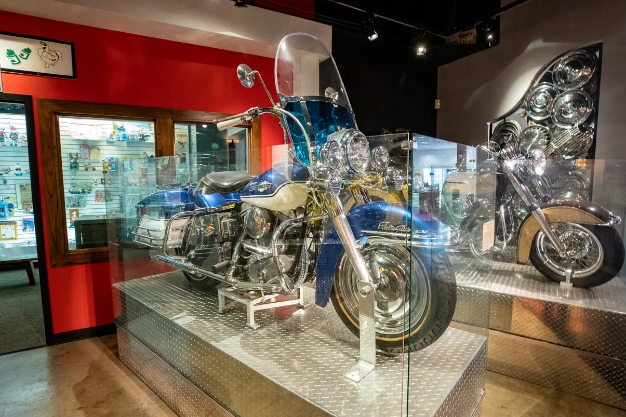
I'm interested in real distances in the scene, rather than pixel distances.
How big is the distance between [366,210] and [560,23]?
4.42 metres

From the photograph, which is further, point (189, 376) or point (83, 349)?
point (83, 349)

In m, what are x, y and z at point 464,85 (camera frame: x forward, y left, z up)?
(5.50, -2.41, 1.95)

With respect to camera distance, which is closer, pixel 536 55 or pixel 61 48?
pixel 61 48

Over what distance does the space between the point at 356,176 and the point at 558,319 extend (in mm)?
1846

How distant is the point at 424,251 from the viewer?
135 centimetres

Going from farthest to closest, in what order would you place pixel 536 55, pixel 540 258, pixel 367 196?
pixel 536 55 → pixel 540 258 → pixel 367 196

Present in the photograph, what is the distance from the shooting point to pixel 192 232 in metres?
2.64

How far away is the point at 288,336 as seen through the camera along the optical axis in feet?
6.51

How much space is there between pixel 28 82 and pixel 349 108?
279 cm

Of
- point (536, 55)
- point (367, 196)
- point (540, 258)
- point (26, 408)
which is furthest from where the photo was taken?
point (536, 55)

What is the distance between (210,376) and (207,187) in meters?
1.24

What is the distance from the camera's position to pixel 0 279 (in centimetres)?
514

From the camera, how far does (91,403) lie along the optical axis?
2.36 metres

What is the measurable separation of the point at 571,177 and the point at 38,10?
4.66 metres

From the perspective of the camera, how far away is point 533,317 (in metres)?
2.38

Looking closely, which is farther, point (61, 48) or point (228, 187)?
point (61, 48)

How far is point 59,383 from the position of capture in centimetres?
262

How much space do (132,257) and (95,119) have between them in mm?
1334

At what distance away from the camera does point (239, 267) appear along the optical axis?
2.31 metres

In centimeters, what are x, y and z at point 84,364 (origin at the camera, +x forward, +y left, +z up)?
(290, 181, -124)

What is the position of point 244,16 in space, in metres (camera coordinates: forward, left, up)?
(3.39, 0.64, 1.81)

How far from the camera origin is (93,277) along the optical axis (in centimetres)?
339
